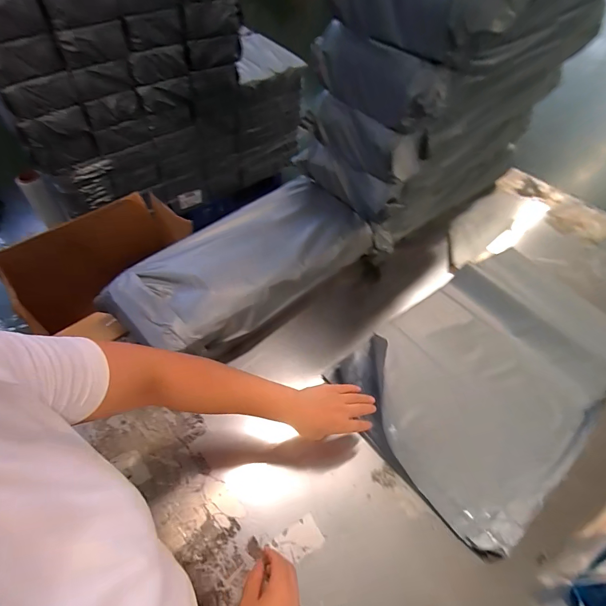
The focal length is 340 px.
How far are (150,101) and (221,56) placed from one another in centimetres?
34.9

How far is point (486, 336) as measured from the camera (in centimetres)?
76.0

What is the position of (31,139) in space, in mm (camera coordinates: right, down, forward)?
(-924, -550, 1129)

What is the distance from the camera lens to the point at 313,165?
34.11 inches

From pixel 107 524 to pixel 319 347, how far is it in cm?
52.3

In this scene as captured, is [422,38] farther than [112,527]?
Yes

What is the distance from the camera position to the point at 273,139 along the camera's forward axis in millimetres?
1876

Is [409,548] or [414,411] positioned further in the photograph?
[414,411]

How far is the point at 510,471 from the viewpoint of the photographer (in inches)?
23.48

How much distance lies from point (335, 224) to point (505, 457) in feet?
1.840

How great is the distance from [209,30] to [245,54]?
8.44 inches

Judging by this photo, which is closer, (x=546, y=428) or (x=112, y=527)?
(x=112, y=527)

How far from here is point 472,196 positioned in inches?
41.60

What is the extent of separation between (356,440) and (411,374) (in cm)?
17.8

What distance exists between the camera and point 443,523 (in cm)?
54.1

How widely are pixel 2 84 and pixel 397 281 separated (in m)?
1.326

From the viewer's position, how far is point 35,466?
22.2 centimetres

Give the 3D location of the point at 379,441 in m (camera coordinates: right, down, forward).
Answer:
(0.134, 0.252, 0.614)

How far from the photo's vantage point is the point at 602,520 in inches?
24.57

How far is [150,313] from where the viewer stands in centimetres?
59.4

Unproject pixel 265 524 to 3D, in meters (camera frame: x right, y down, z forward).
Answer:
(-0.062, 0.356, 0.517)

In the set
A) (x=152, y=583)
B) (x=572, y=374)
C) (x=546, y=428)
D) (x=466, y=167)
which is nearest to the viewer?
(x=152, y=583)

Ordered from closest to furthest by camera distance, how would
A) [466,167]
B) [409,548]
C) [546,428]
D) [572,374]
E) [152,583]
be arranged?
[152,583], [409,548], [546,428], [572,374], [466,167]
